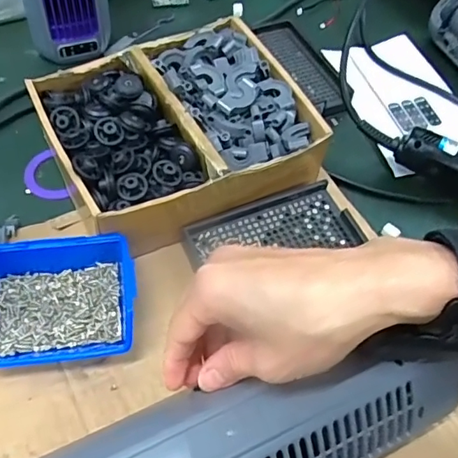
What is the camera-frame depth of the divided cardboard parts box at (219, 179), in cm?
44.3
